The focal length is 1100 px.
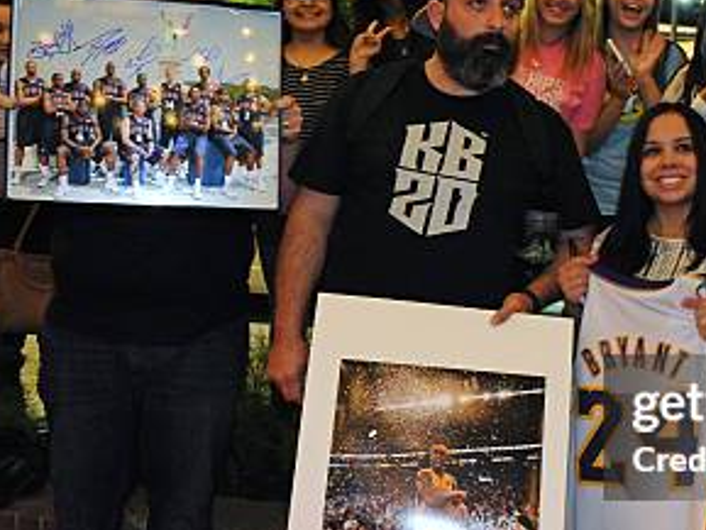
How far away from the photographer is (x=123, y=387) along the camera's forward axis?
3352 millimetres

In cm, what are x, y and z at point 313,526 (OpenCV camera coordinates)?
(-9, 65, 277)

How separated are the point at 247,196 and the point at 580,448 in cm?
114

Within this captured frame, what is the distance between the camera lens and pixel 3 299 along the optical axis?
13.5 ft

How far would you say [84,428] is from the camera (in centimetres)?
336

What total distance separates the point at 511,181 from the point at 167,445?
130cm

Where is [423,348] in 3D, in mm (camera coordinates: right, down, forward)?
(181, 210, 2790)

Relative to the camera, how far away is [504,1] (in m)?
2.98

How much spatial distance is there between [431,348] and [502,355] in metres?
0.18

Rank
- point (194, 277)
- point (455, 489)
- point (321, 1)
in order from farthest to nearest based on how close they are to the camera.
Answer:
point (321, 1), point (194, 277), point (455, 489)

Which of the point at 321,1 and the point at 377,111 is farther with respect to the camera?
the point at 321,1

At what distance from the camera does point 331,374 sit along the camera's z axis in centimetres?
280

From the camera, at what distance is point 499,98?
305cm

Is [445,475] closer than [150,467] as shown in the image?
Yes

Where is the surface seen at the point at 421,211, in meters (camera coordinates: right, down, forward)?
(0.19, -0.15, 2.98)

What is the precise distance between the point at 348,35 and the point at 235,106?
1.65 metres

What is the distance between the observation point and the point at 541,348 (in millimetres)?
2766

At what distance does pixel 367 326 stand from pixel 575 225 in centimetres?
69

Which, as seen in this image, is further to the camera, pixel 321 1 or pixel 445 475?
pixel 321 1

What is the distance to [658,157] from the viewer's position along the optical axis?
2.93m

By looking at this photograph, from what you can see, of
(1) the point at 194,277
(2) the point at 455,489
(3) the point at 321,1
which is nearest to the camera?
(2) the point at 455,489

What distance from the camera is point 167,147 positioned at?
3.05 meters

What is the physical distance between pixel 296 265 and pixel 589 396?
917 millimetres
